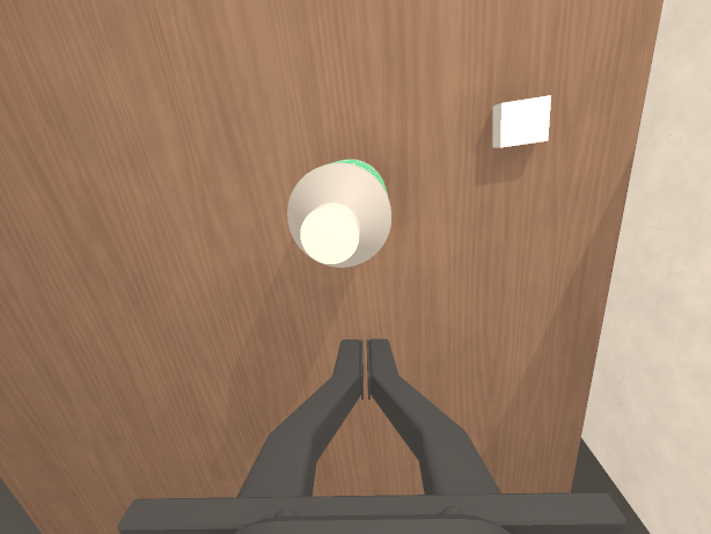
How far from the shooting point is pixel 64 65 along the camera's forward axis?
0.863 ft

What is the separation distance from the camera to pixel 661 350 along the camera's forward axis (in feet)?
1.799

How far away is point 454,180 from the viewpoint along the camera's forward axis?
27.6 cm

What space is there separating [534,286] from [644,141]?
1.580 ft

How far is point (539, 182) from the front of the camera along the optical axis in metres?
0.273

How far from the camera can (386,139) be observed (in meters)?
0.268

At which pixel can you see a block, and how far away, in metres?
(521, 122), 0.240 metres

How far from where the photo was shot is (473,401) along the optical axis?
0.365m

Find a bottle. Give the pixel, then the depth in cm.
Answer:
(334, 220), 15.2 cm

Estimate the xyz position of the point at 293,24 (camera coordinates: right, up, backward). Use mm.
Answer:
(-49, 192, -242)

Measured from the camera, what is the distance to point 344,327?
33.9 cm

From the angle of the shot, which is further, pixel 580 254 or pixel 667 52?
pixel 667 52

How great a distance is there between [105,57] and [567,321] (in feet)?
1.630

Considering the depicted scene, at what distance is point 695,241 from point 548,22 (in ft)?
1.559

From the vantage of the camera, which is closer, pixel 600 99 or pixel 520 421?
pixel 600 99

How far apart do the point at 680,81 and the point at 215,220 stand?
2.334 ft

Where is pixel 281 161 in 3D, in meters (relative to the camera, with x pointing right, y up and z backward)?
(-0.067, 0.097, -0.280)

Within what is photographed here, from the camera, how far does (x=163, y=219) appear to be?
0.307m

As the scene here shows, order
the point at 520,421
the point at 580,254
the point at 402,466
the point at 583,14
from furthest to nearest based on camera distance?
the point at 402,466 > the point at 520,421 > the point at 580,254 > the point at 583,14
